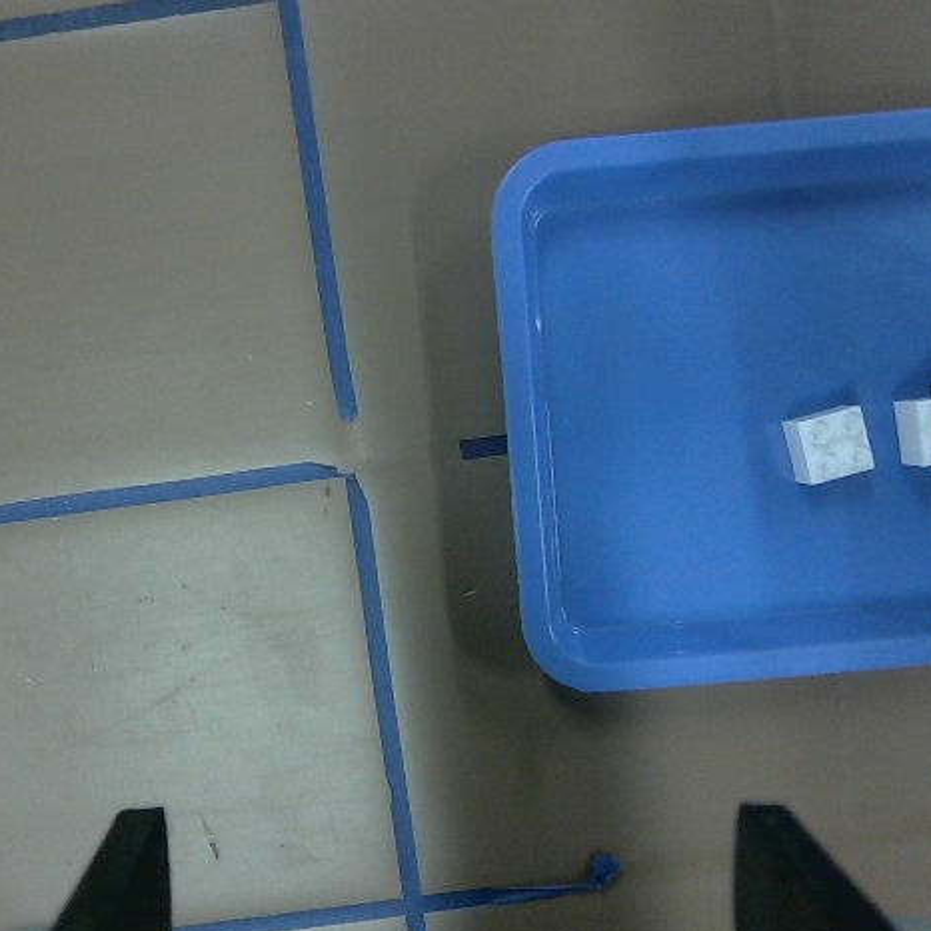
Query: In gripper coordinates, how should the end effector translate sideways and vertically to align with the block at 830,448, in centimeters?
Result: 20.7 centimeters to the right, then 4.3 centimeters up
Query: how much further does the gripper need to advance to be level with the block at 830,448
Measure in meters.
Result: About 0.300 meters
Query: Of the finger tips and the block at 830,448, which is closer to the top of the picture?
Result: The block at 830,448
